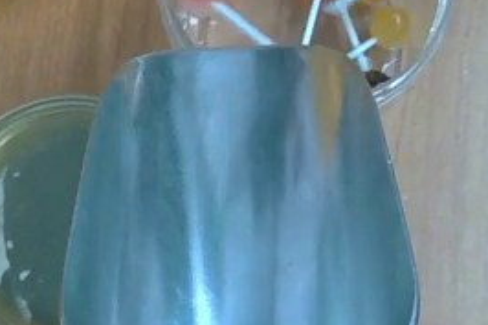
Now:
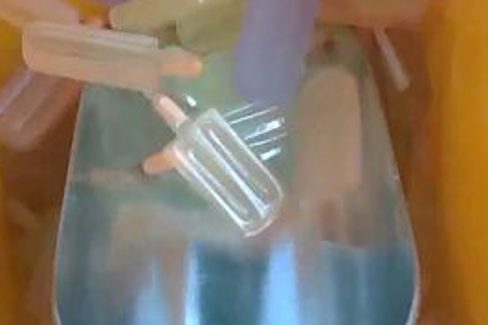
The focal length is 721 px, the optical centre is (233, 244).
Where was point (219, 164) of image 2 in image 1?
out of view
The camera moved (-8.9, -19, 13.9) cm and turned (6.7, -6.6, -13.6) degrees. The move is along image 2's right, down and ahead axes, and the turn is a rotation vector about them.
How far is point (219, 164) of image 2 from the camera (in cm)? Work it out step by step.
Same point in image 1: out of view, so can't triangulate
Depth by eye: about 12.3 cm
